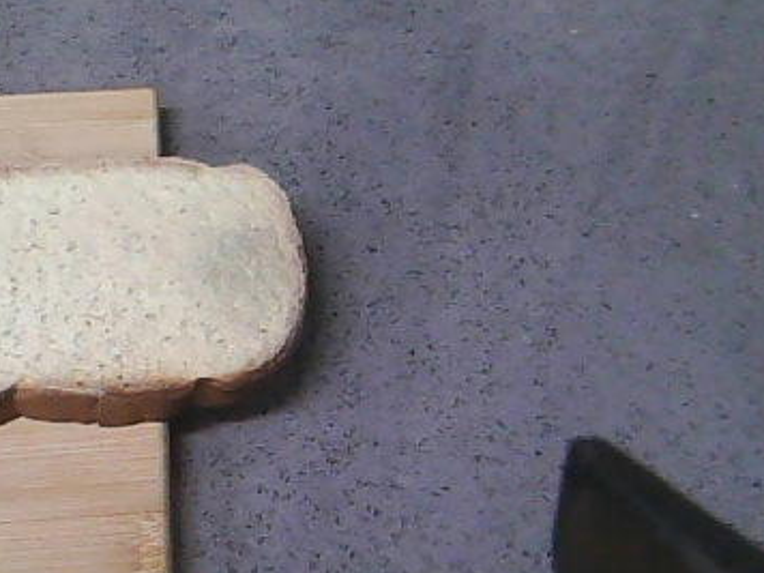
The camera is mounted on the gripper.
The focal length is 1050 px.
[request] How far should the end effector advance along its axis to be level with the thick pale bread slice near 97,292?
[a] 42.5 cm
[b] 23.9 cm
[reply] b
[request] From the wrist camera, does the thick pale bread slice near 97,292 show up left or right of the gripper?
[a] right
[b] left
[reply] b
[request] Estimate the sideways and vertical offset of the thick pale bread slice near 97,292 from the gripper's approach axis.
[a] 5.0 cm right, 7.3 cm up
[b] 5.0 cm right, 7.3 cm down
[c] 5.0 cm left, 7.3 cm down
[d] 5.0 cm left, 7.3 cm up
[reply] c
